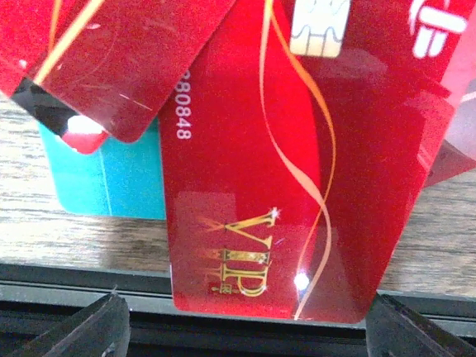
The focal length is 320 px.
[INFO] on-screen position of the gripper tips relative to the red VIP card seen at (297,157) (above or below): below
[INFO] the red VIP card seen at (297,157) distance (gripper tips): 0.053 m
